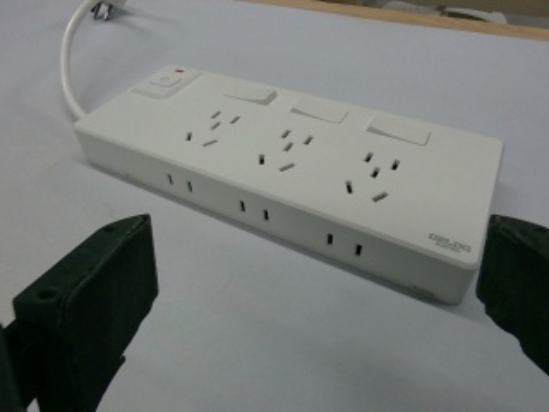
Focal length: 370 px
need distance the spot at (28, 333) to the white power strip near (297, 169)
Use mm. Digits only.
126
Relative to the camera, is the spot at (28, 333) nearer than the white power strip near (297, 169)? (Y/N)
Y
Looking at this photo, is the spot at (81, 86) or the spot at (393, 325) farther from where the picture was taken?
spot at (81, 86)
Report the depth value at the spot at (340, 172). Use mm. Digits only.
167
Going by depth from the camera, is the spot at (469, 210) the nearer one relative to the spot at (241, 151)? (Y/N)
Y
Find the distance between the spot at (81, 86) and the spot at (340, 172). Use mm. Digits only.
234
Taking depth into account, what's the distance between the spot at (393, 325) and the spot at (241, 151) (mm)? Digits only.
103
Estimate how far from the lens the spot at (48, 126) is. Use mm. Digits only.
255
